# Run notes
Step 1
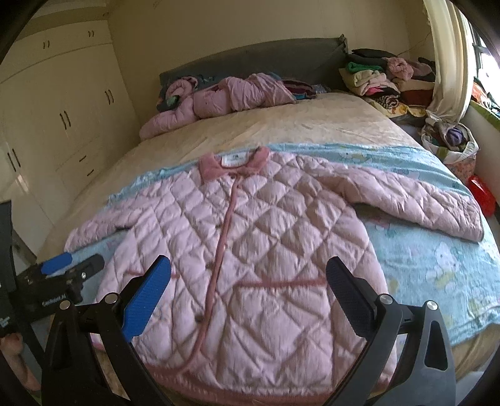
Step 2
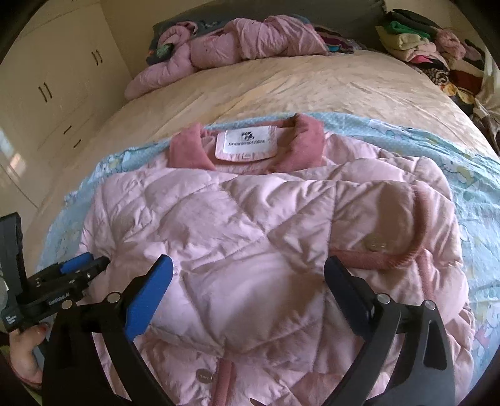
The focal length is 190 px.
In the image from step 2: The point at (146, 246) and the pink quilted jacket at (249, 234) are 8.6 centimetres apart.
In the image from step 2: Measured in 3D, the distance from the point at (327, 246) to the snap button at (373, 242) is 3.3 centimetres.
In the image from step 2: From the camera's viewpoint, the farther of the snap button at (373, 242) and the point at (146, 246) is the point at (146, 246).
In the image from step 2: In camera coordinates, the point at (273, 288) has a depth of 10.6 centimetres.
